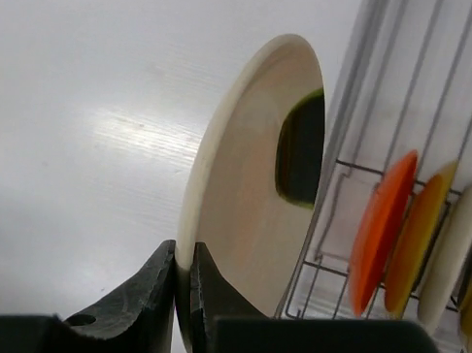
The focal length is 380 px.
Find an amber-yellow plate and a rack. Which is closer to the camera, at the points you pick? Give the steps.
Amber-yellow plate: pixel (405, 266), depth ≈ 27.5 cm
Rack: pixel (421, 87), depth ≈ 38.1 cm
Compare the depths: 27.5 < 38.1
Closer to the camera: amber-yellow plate
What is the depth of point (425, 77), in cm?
38.0
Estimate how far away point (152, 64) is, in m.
0.449
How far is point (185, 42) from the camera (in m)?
0.439
